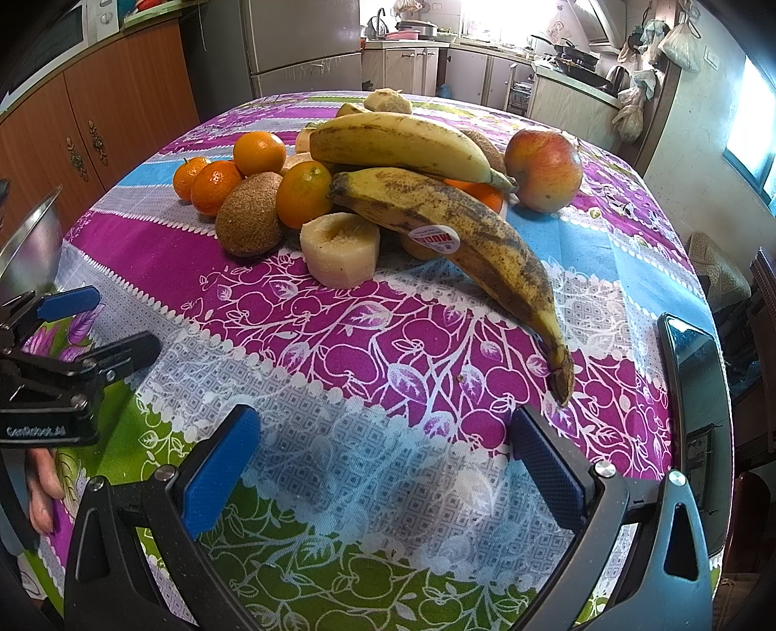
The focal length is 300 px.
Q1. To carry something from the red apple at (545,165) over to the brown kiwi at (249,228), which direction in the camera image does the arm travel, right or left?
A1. left

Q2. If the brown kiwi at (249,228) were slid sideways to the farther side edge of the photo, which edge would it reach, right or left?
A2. right

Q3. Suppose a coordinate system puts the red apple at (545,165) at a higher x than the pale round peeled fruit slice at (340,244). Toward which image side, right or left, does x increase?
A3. right

